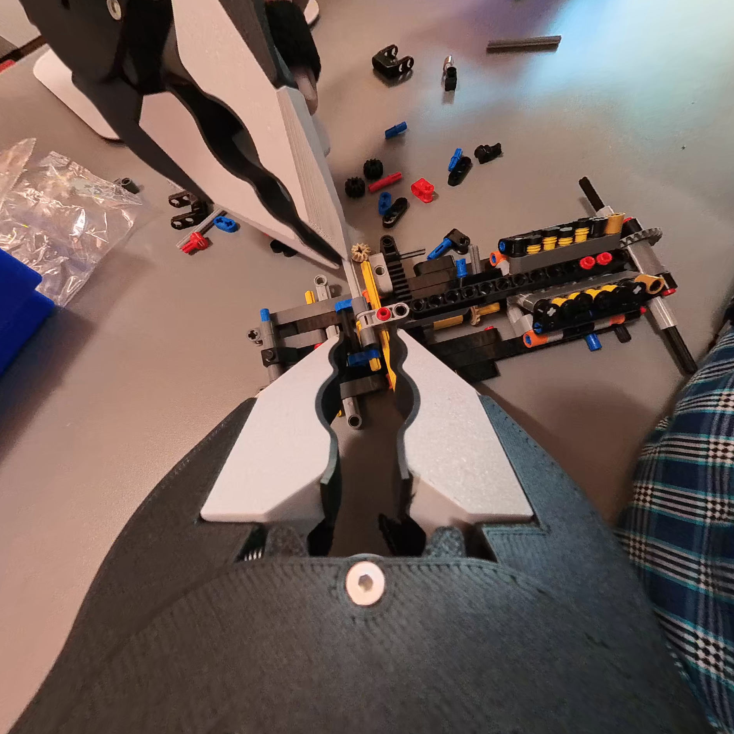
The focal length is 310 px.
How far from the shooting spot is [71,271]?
0.201 metres

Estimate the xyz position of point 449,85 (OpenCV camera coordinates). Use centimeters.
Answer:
(6.2, -21.1, 23.4)

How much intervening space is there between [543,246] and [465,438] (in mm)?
125

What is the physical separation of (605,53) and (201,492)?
0.386 metres

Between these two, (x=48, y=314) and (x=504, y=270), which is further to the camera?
(x=48, y=314)

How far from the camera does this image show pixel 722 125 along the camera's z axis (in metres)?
0.207

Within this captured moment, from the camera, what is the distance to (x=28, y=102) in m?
0.270

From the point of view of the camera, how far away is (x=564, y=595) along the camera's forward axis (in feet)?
0.168

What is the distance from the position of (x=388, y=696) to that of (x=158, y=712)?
0.028 meters

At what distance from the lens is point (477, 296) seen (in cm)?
15.1

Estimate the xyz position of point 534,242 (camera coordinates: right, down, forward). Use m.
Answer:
(0.081, -0.060, 0.152)

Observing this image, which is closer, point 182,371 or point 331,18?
point 182,371

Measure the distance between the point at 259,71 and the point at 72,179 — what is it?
20.5cm

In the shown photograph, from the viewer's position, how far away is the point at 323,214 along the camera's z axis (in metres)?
0.135

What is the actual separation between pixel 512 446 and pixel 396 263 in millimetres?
116

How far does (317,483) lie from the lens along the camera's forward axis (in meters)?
0.069

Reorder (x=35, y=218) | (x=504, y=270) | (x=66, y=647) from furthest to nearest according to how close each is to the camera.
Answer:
(x=35, y=218) > (x=504, y=270) > (x=66, y=647)

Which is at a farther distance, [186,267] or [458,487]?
[186,267]

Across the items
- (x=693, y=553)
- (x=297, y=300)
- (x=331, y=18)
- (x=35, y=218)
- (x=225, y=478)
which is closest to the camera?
(x=225, y=478)

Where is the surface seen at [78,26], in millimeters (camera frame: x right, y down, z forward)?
(-108, -127, 117)

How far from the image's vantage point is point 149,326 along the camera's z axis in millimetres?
188

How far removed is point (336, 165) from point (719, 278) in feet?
0.789

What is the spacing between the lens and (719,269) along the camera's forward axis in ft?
0.568
